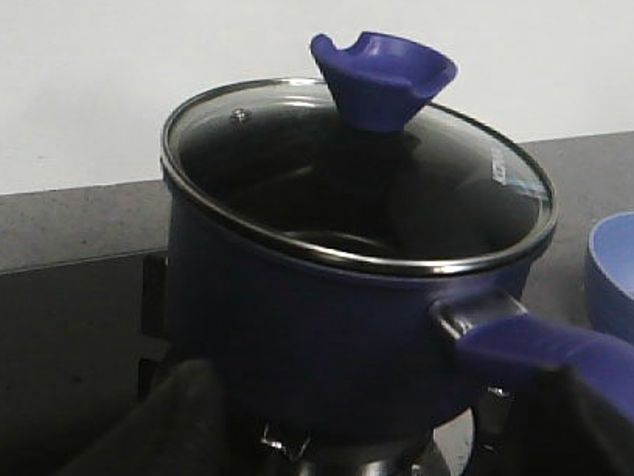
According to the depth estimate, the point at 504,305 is 275mm from the camera.
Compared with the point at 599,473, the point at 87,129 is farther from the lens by 469mm.
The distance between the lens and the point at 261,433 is 316mm.
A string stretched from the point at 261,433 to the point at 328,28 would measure 368mm.
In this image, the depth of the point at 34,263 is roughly 481mm.
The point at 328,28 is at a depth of 592mm.
